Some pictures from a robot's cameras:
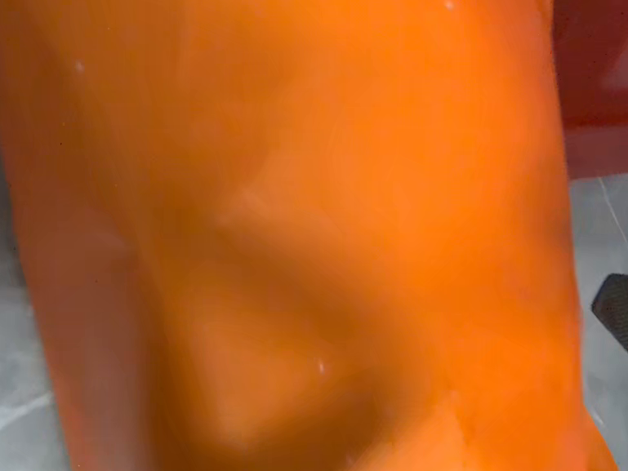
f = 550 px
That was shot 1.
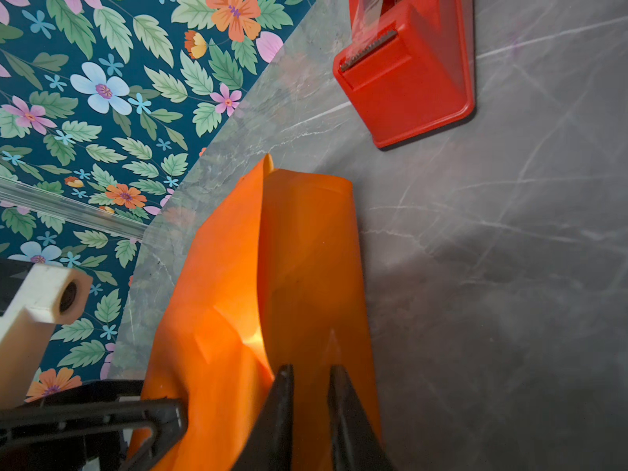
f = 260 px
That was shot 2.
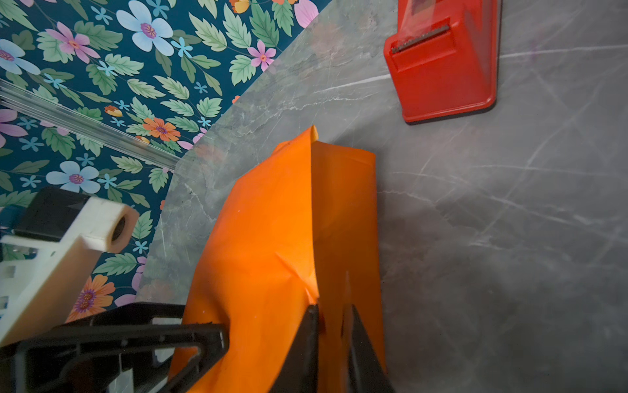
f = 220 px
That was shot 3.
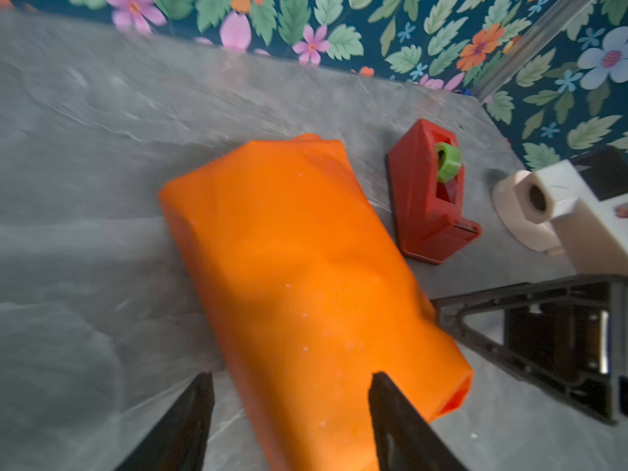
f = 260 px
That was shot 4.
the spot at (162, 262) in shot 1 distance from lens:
8.7 centimeters.
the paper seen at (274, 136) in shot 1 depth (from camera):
9.3 centimeters.
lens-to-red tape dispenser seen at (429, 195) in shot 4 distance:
29.8 centimeters.
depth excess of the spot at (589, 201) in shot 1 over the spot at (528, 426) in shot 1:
19.8 centimeters.
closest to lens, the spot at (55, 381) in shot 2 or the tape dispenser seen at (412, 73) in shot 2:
The tape dispenser seen at (412, 73) in shot 2.
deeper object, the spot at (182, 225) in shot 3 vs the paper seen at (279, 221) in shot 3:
The spot at (182, 225) in shot 3.
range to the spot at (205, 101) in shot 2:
48.7 centimeters.
